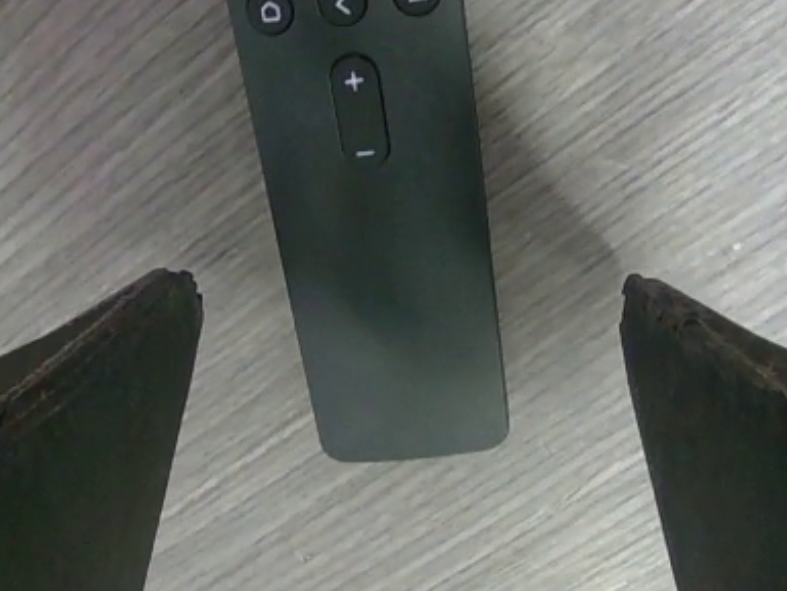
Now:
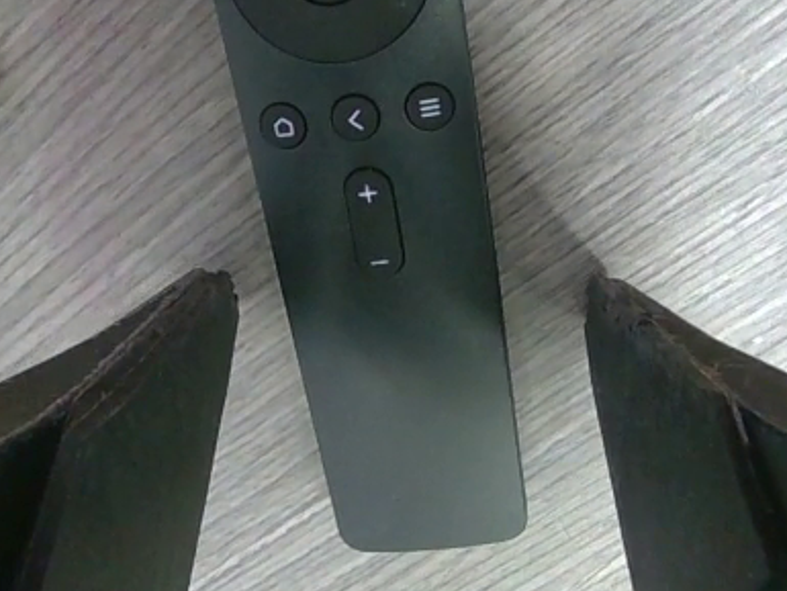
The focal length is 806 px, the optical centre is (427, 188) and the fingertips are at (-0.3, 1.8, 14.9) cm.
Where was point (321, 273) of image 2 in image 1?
[306, 167]
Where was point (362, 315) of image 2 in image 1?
[347, 211]
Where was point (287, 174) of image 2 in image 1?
[272, 62]
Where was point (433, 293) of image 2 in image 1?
[417, 188]
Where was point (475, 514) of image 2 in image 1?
[455, 424]
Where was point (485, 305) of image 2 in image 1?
[469, 204]
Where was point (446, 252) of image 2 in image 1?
[431, 145]
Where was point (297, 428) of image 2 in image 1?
[279, 340]
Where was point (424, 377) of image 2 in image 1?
[407, 278]
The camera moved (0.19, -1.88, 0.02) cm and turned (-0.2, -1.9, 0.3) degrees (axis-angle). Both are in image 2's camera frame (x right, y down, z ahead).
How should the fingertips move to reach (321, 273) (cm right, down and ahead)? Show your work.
Same point in image 1: (306, 167)
Lens distortion: small
Without the rotation = (306, 167) rotated by (0.2, 1.9, -0.3) degrees = (333, 165)
Shift in y = 165 − 273 = -108 px
Pixels from centre = 165 − 188 = -23 px
Depth = (focal length × move down − pixels from centre × move ahead) ÷ shift = (806 × (-1.88) − (-23) × 0.02) ÷ (-108) = (-1515.28 − (-0.46)) ÷ (-108) = -1514.82 ÷ (-108) = 14.0 cm
Right of the camera = (x − centre x) × depth ÷ focal length = (321 − 427) × 14.0 ÷ 806 = -1.8 cm
Down from the camera = (y − centre y) × depth ÷ focal length = (273 − 188) × 14.0 ÷ 806 = 1.5 cm
From the fingertips = (right, down, depth) − fingertips = (-1.8, 1.5, 14.0) − (-0.3, 1.8, 14.9) = (-1.5, -0.3, -0.9) cm
Between the fingers? yes
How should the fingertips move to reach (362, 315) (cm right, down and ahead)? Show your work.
Same point in image 1: (347, 211)
Lens distortion: small
Without the rotation = (347, 211) rotated by (0.2, 1.9, -0.3) degrees = (374, 208)
Shift in y = 208 − 315 = -107 px
Pixels from centre = 208 − 188 = 20 px
Depth = (focal length × move down − pixels from centre × move ahead) ÷ shift = (806 × (-1.88) − 20 × 0.02) ÷ (-107) = (-1515.28 − 0.4) ÷ (-107) = -1515.68 ÷ (-107) = 14.2 cm
Right of the camera = (x − centre x) × depth ÷ focal length = (362 − 427) × 14.2 ÷ 806 = -1.1 cm
Down from the camera = (y − centre y) × depth ÷ focal length = (315 − 188) × 14.2 ÷ 806 = 2.2 cm
From the fingertips = (right, down, depth) − fingertips = (-1.1, 2.2, 14.2) − (-0.3, 1.8, 14.9) = (-0.8, 0.4, -0.7) cm
Between the fingers? yes
